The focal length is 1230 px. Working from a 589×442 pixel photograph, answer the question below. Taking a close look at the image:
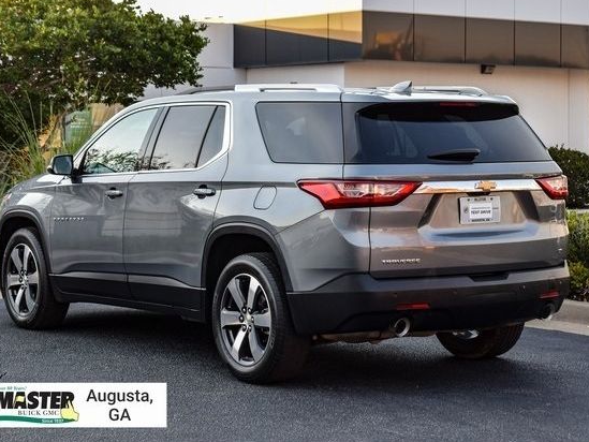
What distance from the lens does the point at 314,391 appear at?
7609 mm

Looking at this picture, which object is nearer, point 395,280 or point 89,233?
point 395,280

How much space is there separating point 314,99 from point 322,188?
704mm

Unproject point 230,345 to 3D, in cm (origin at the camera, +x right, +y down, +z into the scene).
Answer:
(-41, 80, 788)

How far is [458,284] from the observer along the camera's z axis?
7253 mm

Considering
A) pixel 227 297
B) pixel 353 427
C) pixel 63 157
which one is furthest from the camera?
pixel 63 157

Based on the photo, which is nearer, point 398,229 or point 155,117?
point 398,229

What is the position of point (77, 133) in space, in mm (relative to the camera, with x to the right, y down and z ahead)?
(-3002, -1211, 17109)

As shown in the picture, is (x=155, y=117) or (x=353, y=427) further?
(x=155, y=117)

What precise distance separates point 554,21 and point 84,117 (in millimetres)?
15634

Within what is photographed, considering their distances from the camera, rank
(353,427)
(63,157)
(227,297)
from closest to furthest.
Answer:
1. (353,427)
2. (227,297)
3. (63,157)

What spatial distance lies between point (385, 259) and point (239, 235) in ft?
3.69

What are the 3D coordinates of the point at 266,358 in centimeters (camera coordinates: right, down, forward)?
(-17, 84, 750)

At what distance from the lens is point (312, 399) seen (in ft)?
24.1

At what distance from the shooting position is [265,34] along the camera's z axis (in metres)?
31.3

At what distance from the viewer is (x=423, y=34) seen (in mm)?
28775

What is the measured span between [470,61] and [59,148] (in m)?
14.8

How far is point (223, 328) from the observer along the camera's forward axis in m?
7.89

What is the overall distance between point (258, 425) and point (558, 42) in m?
25.1

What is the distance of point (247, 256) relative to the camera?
7.66 m

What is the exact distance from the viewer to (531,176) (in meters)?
7.69

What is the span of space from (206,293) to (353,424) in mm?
1742

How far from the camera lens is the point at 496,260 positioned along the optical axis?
292 inches
